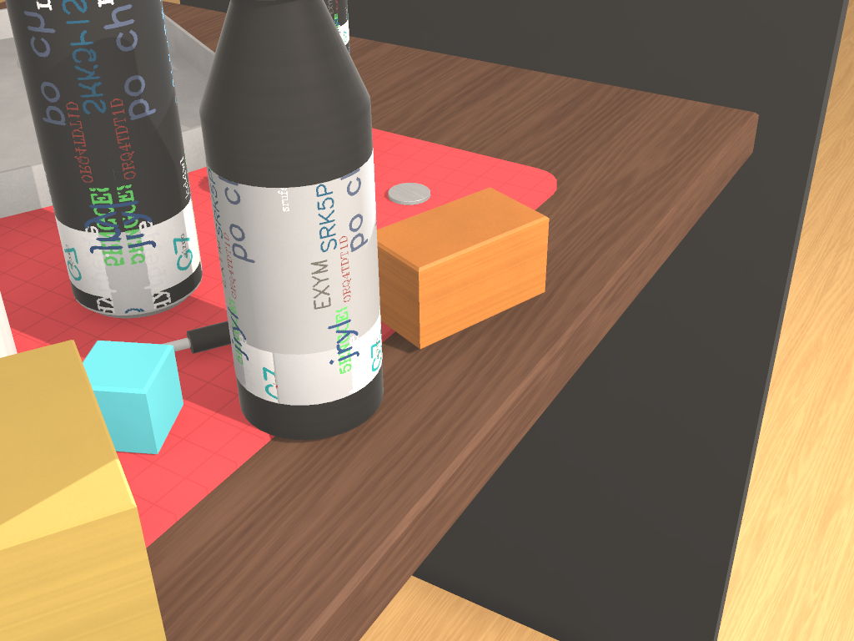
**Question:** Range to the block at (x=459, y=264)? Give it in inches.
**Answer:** 15.6 inches.

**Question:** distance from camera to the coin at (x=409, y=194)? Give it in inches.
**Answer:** 20.1 inches.

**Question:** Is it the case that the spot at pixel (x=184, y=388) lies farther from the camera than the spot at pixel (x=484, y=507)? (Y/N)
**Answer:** N.

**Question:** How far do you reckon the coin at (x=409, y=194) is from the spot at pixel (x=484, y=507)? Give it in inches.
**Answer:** 25.4 inches.

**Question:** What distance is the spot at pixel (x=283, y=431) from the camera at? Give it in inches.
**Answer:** 14.1 inches.

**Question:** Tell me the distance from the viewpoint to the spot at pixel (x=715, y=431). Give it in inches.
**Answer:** 35.4 inches.

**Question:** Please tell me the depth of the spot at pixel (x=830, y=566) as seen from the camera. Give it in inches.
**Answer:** 48.3 inches.

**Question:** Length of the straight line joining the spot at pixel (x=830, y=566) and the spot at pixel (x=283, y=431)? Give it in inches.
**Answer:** 40.9 inches.

